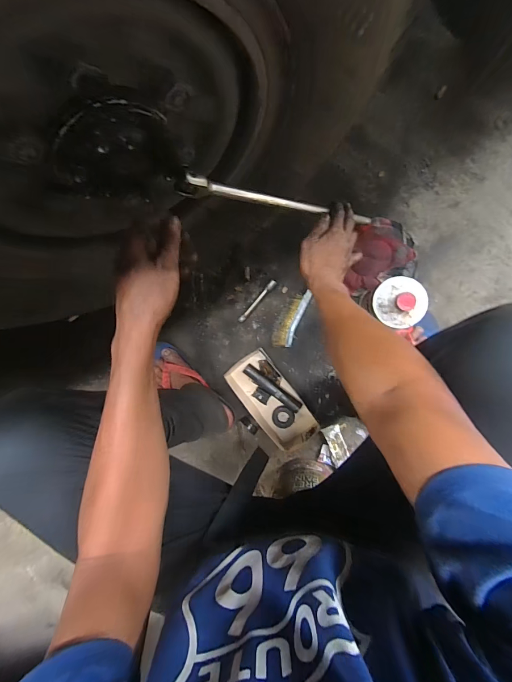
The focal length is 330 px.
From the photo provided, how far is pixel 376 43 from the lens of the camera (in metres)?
0.328

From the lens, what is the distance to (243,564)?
319 mm

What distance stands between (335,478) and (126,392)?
32.7 centimetres

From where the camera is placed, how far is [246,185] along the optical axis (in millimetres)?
519

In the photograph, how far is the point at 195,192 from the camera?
0.370 meters

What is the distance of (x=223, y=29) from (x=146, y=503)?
0.451m

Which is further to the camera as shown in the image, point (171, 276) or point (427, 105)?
point (427, 105)

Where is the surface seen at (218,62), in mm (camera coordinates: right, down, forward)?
(-38, -280, 327)

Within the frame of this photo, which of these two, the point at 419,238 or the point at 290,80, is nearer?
the point at 290,80

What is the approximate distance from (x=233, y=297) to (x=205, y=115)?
414 mm

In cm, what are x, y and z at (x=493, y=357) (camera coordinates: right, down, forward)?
(21.1, 1.5, 29.0)

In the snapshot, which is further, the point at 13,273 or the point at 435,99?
the point at 435,99

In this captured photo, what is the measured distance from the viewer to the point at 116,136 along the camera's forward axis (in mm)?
329

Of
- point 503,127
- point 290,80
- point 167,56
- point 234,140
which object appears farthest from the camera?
point 503,127

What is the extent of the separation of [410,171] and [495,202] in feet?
0.605

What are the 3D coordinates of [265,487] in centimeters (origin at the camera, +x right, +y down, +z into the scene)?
(2.2, 35.0, 77.9)

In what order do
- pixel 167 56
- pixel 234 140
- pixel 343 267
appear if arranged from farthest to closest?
pixel 343 267, pixel 234 140, pixel 167 56

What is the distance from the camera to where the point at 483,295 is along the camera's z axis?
68.5 centimetres

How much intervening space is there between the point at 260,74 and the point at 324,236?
23.0cm

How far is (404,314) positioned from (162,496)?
0.447m

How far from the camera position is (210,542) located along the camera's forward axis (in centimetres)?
39.7

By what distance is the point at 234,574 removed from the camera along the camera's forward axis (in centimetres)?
31.4

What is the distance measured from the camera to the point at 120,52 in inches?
11.40
